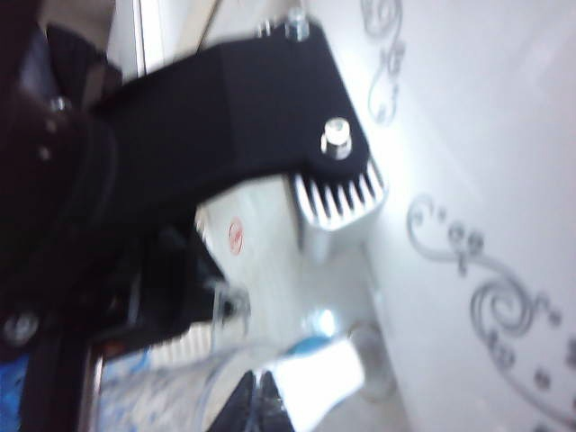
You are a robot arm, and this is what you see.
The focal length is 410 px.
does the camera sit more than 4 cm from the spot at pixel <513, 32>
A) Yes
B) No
A) Yes
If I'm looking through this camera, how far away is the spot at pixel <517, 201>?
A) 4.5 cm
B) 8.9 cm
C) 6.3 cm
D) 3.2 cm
B) 8.9 cm
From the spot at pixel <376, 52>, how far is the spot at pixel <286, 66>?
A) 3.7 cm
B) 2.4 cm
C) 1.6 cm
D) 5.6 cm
A) 3.7 cm
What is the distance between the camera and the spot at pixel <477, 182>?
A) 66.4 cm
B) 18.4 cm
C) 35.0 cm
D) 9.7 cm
D) 9.7 cm
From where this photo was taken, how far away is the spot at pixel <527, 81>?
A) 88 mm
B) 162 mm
A) 88 mm
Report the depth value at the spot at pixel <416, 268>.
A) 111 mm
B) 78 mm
A) 111 mm
